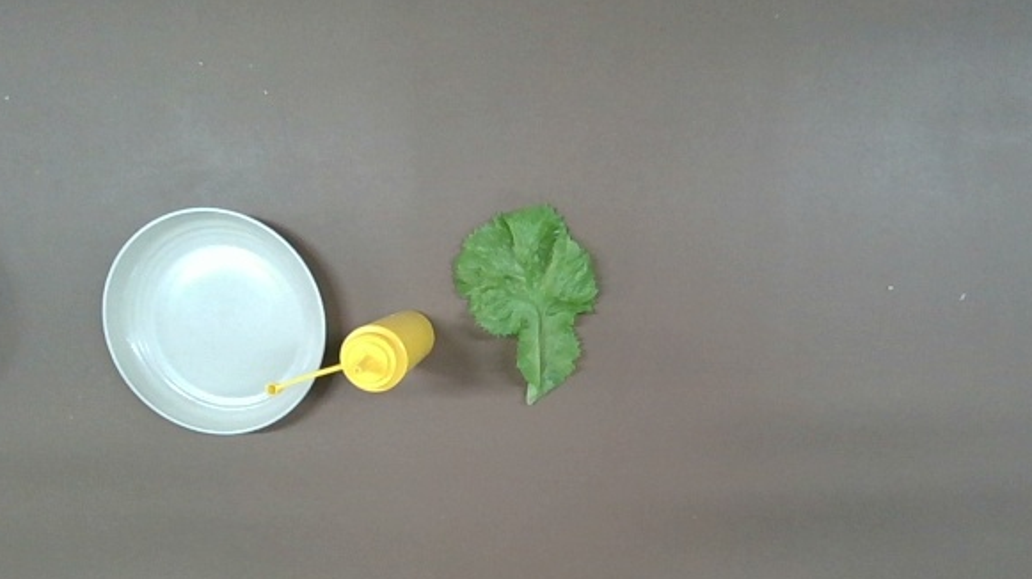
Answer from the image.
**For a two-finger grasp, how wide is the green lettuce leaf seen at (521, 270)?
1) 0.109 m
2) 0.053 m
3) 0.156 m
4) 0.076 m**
1

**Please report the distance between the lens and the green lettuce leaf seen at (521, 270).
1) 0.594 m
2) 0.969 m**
1

